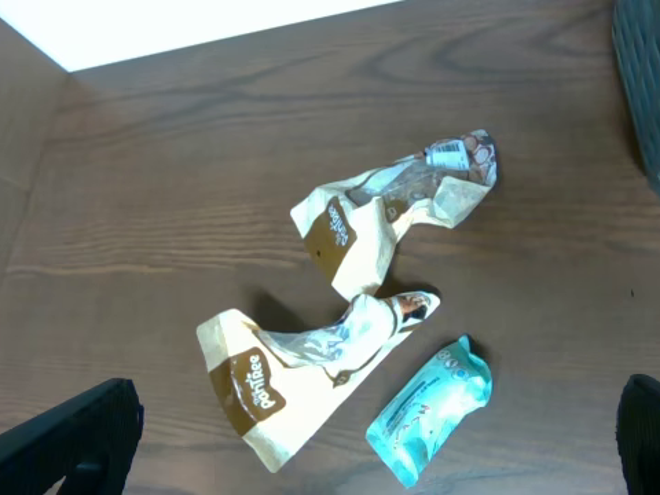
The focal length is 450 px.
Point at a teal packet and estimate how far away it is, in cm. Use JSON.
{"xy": [447, 391], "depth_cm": 35.3}
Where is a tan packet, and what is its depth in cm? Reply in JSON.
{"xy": [355, 217], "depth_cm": 41.9}
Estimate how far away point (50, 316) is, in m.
0.57
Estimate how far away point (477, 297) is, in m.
0.42
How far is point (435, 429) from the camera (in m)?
0.36
